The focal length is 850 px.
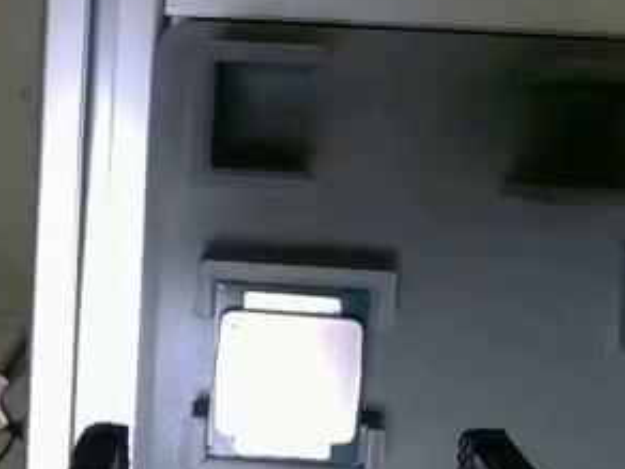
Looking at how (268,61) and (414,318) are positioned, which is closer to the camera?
(268,61)

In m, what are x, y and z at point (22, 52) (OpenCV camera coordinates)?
(-0.359, -0.227, 1.000)

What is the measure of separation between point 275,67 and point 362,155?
0.132 ft

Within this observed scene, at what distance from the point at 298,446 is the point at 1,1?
0.904 metres

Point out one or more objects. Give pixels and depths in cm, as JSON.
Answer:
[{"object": "cpu", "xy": [290, 382], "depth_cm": 24.8}]

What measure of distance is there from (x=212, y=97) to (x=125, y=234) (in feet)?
0.208

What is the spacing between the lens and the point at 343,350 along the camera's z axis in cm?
24.8

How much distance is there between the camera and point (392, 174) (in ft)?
0.846

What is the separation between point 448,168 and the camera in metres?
0.259

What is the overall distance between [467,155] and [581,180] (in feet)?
0.112

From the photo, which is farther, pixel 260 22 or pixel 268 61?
pixel 260 22

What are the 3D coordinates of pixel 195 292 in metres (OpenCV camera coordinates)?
(-0.036, 0.017, 0.256)

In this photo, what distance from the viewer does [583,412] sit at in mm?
273

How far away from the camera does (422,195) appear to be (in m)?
0.259

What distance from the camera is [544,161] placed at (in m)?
0.262

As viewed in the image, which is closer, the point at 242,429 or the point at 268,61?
the point at 268,61

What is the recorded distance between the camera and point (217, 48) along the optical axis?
0.696 feet

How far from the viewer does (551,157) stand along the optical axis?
0.262 meters
